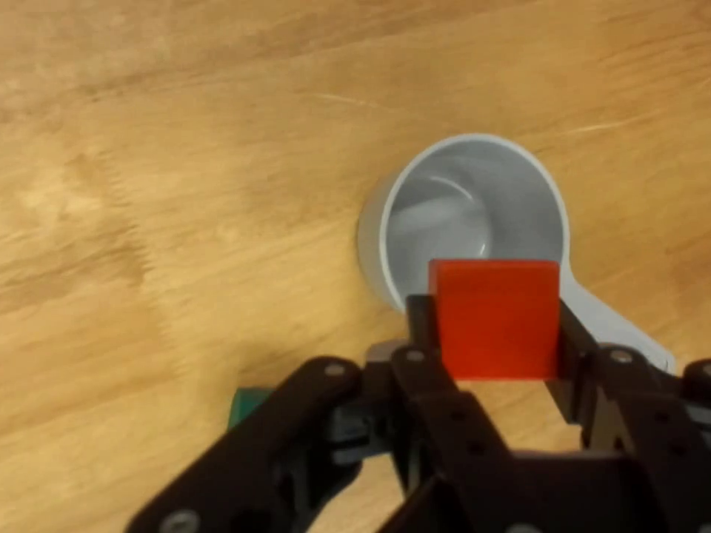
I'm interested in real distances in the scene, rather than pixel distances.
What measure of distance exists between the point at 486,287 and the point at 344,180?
0.13 m

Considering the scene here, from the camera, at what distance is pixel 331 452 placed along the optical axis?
0.12 meters

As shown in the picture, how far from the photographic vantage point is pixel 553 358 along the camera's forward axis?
145mm

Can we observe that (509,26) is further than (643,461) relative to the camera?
Yes

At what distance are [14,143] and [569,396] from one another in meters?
0.23

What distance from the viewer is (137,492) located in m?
0.25

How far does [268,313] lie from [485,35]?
0.584ft

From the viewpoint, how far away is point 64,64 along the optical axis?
0.746 ft

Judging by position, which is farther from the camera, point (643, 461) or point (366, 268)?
point (366, 268)

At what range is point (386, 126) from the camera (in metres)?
0.27

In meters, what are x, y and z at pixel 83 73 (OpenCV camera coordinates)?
(-0.111, -0.079, 0.229)

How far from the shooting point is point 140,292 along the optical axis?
0.789ft

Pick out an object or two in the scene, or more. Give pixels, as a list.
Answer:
- handle (609, 323)

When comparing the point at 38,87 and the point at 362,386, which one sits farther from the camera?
the point at 38,87

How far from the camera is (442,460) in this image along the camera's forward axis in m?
0.09

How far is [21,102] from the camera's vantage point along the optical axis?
0.736 feet

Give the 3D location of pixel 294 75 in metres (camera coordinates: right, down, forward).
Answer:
(-0.028, -0.088, 0.252)

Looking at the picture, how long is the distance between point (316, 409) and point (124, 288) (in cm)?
16.3
